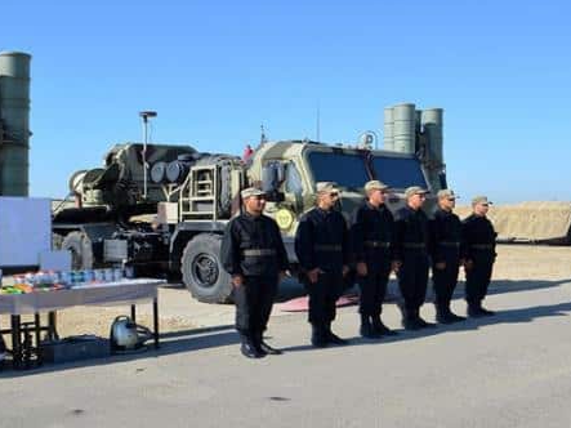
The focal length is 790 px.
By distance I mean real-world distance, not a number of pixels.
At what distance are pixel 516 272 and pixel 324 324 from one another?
1162cm

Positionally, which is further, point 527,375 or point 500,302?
point 500,302

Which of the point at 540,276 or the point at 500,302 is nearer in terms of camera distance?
the point at 500,302

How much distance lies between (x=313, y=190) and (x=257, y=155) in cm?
135

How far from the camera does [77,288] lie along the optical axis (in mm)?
7540

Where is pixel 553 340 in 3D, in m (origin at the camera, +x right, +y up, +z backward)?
(2.87, -1.36, -8.48)

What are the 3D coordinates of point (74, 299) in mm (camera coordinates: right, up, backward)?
(-2013, -816, -7489)

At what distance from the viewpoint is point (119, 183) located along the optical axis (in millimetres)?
15573

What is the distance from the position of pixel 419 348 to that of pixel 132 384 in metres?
3.11

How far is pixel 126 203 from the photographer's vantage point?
1568 cm

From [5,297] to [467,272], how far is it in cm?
613

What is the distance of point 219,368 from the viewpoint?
23.5 feet

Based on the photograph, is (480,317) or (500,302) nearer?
(480,317)

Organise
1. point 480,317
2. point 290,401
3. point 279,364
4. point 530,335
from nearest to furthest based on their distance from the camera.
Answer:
1. point 290,401
2. point 279,364
3. point 530,335
4. point 480,317

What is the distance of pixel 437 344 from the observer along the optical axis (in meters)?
8.35

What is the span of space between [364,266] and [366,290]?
313mm

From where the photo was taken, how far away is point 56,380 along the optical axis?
21.9 ft

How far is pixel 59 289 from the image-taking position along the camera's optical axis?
7425 mm

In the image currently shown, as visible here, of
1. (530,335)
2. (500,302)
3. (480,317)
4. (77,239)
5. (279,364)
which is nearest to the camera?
(279,364)

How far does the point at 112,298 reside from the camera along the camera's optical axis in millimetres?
7786

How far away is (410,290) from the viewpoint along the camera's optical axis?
9567 mm

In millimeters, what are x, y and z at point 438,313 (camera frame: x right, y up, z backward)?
(1958, -1276, -10096)

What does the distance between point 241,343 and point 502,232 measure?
2670 cm
